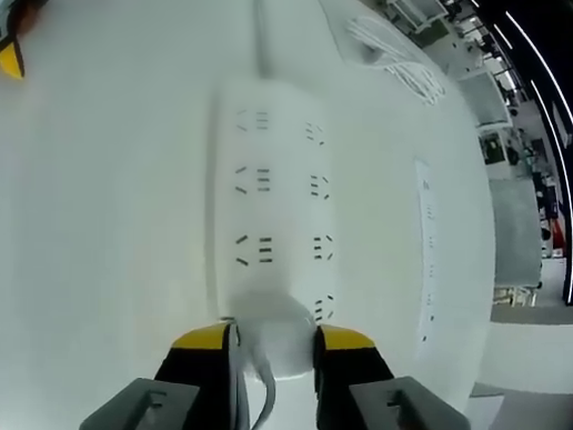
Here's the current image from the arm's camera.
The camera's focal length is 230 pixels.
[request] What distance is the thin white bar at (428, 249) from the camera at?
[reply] About 30.0 cm.
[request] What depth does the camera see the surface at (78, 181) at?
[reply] About 11.6 cm.
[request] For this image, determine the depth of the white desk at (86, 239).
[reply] About 11.6 cm.
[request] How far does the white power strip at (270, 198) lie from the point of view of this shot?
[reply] About 15.5 cm.
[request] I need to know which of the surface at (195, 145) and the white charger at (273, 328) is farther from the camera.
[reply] The surface at (195, 145).
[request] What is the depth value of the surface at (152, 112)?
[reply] About 14.9 cm.
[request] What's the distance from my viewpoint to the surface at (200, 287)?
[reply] About 15.4 cm.
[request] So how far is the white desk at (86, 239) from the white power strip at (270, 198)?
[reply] About 13.3 cm.
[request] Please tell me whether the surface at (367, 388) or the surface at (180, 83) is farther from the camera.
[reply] The surface at (180, 83).
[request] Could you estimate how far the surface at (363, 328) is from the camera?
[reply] About 22.1 cm.
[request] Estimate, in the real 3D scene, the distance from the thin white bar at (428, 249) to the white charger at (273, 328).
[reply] About 29.8 cm.
